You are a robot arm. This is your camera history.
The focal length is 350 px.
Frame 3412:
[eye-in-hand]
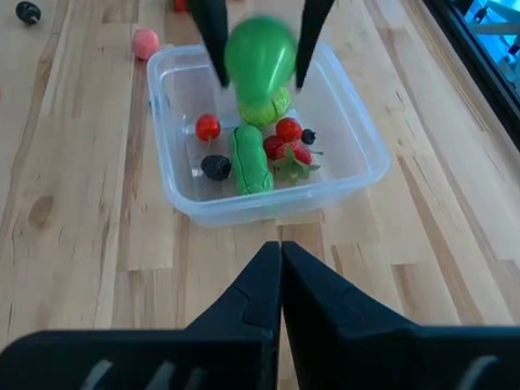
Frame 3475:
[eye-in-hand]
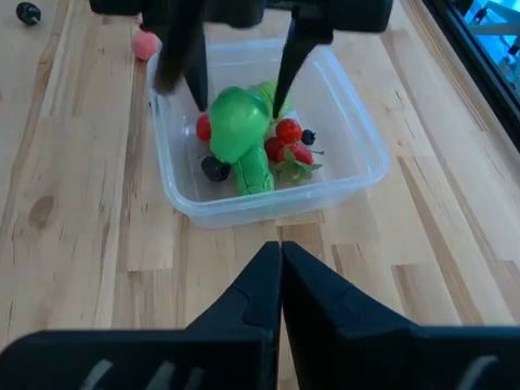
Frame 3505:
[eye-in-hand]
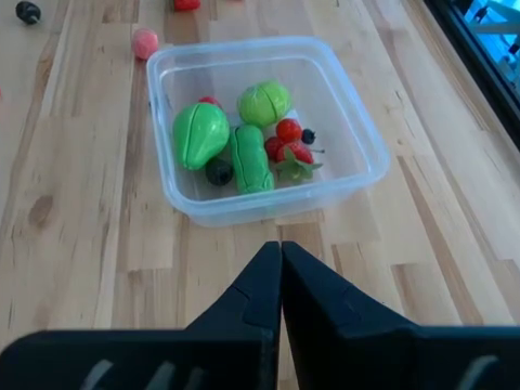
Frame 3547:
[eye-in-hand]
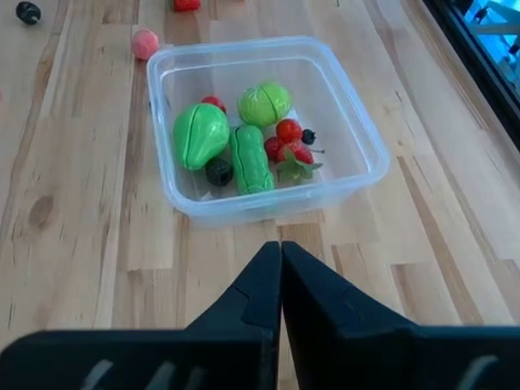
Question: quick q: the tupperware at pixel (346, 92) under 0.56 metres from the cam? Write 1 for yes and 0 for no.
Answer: 1

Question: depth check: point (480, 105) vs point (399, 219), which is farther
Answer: Point (480, 105), I'd say.

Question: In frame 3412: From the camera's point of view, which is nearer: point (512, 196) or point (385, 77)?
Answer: Closer: point (512, 196)

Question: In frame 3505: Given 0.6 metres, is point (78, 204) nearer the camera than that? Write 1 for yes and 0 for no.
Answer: 1

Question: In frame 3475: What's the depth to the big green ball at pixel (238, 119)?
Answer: The depth is 0.29 metres.

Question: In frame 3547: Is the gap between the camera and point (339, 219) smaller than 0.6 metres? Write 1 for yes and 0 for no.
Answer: 1

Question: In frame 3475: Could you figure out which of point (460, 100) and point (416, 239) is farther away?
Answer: The more distant is point (460, 100).

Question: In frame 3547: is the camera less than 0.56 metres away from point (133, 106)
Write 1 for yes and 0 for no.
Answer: 1

